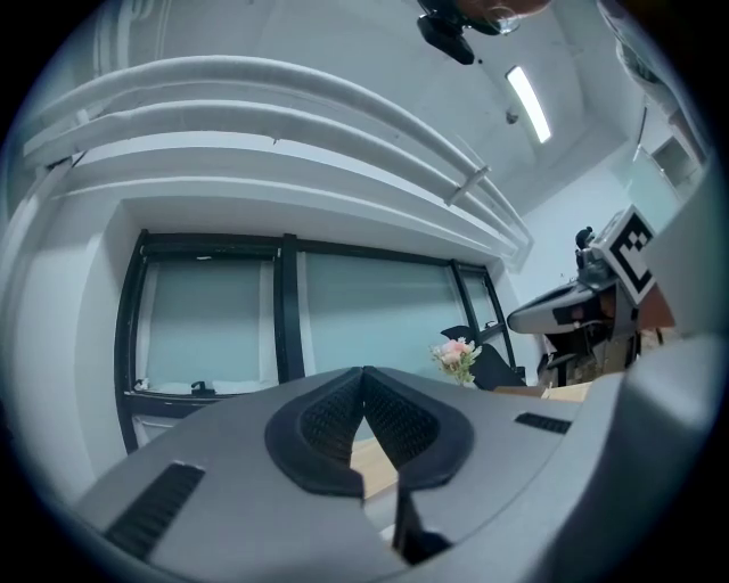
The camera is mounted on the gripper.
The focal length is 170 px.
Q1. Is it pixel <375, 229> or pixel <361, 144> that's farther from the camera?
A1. pixel <375, 229>

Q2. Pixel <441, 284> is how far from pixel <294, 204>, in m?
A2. 1.48 metres

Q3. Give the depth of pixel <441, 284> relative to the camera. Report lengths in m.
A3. 1.64 metres

